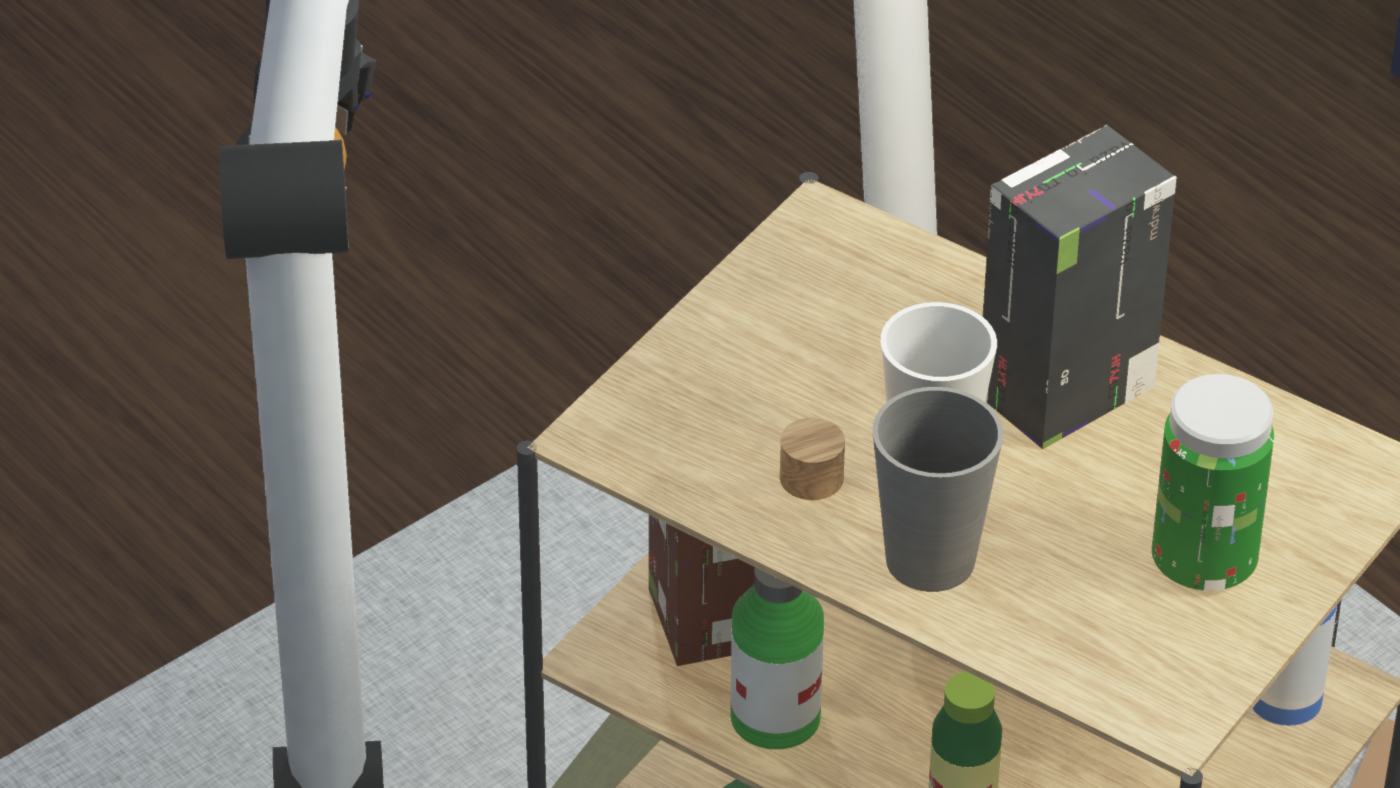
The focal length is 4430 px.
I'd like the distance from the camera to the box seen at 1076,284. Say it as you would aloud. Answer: eight feet
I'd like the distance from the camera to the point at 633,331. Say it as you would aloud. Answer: fourteen feet
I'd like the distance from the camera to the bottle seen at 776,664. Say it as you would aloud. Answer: nine feet
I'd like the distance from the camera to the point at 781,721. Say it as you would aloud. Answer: nine feet
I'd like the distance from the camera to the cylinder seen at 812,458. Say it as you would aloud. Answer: nine feet
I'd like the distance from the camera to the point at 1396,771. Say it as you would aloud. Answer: nine feet
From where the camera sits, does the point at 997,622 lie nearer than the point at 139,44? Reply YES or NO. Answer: YES
